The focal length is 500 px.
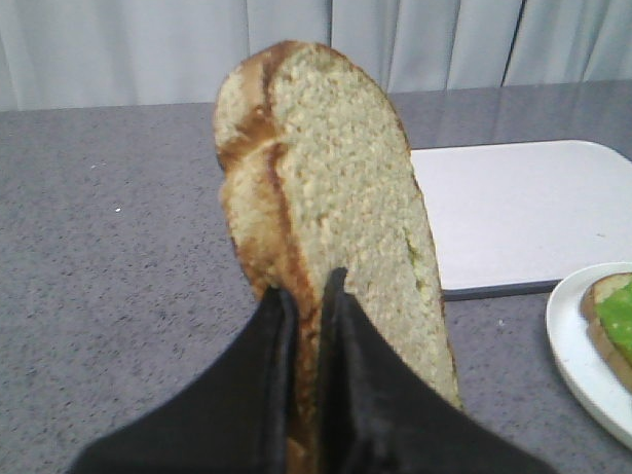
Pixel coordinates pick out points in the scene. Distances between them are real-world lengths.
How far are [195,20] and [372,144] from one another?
0.577 metres

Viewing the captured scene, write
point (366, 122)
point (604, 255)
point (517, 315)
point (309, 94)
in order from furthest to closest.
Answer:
1. point (604, 255)
2. point (517, 315)
3. point (366, 122)
4. point (309, 94)

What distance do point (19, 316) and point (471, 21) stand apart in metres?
0.673

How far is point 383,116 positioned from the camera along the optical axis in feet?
0.587

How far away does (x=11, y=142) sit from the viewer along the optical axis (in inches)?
23.49

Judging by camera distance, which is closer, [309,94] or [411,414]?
[411,414]

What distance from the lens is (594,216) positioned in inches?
18.90

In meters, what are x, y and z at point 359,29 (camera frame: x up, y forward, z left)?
(0.290, 0.694, -0.060)

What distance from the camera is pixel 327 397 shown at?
9.9 cm

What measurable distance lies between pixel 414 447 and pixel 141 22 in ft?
2.291

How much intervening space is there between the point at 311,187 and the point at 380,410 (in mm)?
66

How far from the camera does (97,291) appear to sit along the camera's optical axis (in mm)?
391

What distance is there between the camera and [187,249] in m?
0.436

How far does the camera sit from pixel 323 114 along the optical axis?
0.469ft

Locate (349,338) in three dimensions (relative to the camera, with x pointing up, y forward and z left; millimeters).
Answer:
(-19, 95, -6)

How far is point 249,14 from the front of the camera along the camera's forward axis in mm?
656

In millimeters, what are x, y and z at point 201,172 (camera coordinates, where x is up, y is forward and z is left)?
(71, 548, 125)

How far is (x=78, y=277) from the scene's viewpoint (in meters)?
0.405

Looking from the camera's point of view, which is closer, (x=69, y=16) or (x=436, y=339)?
(x=436, y=339)

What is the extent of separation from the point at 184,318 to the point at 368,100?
25.2cm

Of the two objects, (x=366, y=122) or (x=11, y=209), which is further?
(x=11, y=209)

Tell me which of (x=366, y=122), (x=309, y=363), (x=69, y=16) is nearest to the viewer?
(x=309, y=363)

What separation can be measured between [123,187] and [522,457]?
51.4 centimetres
